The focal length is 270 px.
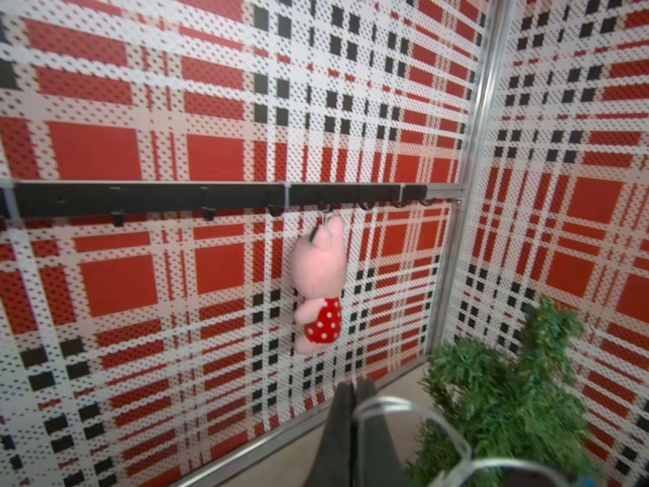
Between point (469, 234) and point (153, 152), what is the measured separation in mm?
671

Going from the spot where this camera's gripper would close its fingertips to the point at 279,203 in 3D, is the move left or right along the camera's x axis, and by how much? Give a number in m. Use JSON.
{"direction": "left", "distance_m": 0.071}

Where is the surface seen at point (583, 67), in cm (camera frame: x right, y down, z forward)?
(47.5, -30.4, 45.0)

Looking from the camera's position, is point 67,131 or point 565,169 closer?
point 67,131

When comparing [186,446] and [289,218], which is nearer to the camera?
[289,218]

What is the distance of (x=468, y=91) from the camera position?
586 millimetres

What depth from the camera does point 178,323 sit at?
1.404 ft

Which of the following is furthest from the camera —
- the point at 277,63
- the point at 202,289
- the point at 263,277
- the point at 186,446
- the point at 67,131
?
the point at 186,446

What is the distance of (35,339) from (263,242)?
0.271m

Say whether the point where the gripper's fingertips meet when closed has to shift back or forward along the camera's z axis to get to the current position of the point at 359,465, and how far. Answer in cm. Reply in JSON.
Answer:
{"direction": "back", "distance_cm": 3.4}

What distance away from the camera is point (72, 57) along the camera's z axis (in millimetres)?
283

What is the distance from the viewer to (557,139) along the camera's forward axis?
49.6 centimetres

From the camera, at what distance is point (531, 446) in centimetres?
25.7

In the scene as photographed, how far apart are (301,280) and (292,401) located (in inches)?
13.86

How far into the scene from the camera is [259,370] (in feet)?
1.784

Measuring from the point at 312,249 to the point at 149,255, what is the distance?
0.206 m

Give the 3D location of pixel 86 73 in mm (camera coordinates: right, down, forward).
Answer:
(-229, -155, 291)

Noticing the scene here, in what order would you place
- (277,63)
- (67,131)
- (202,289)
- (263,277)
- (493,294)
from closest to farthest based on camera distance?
1. (67,131)
2. (277,63)
3. (202,289)
4. (263,277)
5. (493,294)

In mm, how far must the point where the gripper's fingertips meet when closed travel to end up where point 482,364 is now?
278

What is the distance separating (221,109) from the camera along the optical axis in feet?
1.172

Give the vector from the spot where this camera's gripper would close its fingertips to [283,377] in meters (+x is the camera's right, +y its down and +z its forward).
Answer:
(-0.092, 0.210, 0.487)

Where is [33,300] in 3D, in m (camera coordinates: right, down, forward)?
(-0.313, 0.058, 0.334)

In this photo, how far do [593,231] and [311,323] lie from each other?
0.543 metres

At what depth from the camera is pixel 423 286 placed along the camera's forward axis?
723mm

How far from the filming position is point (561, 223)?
1.650 feet

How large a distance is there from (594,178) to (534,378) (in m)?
0.428
